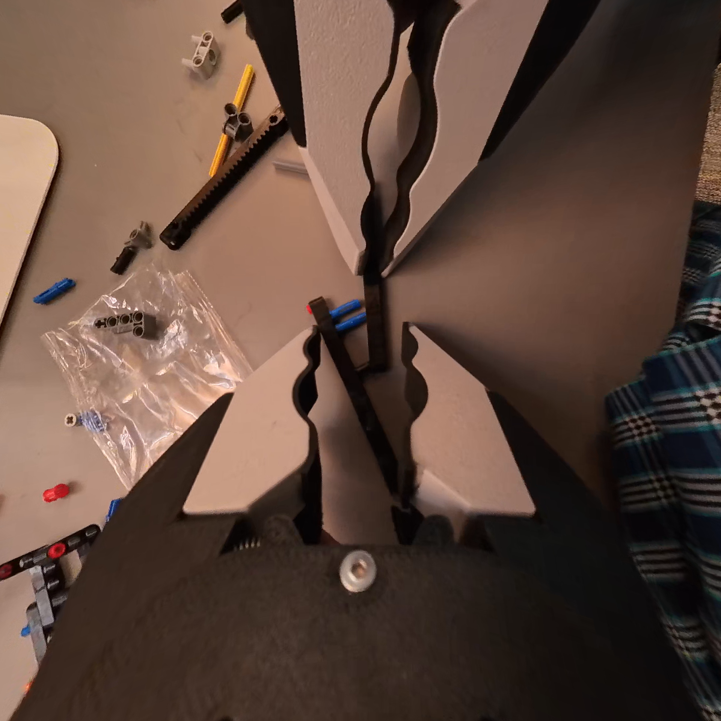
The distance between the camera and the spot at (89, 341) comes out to 0.17 m.
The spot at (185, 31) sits 0.19 m from the camera.
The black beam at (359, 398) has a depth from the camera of 0.15 m.
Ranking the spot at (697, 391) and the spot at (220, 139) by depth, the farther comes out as the spot at (220, 139).
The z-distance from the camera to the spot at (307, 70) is 0.08 m.
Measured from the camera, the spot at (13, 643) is 0.16 m away.
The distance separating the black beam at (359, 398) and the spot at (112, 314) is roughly 0.15 m.
